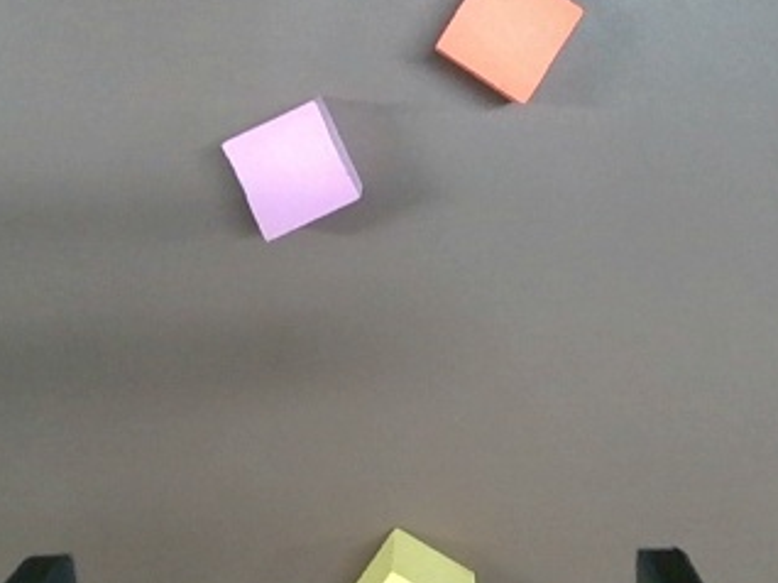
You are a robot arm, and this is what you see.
Question: To stop the orange block at (510, 23) from being pushed sideways into the purple block at (294, 167), which side of the orange block at (510, 23) should a stopper go on, right or left, as the camera sees it?
Answer: Left

Question: Which side of the frame should the arm head for if it wants to touch the orange block at (510, 23): right or left?
Answer: Right

